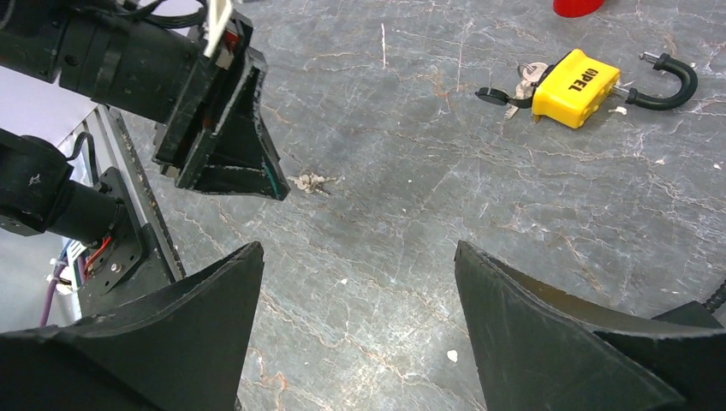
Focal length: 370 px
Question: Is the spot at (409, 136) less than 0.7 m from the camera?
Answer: Yes

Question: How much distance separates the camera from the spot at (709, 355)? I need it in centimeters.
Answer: 4.4 cm

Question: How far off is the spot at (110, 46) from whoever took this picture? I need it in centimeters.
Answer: 19.4 cm

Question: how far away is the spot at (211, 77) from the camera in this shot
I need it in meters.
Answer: 0.207 m

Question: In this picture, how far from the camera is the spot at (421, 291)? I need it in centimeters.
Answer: 26.1 cm

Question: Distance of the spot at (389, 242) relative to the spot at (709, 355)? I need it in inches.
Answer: 9.7 in

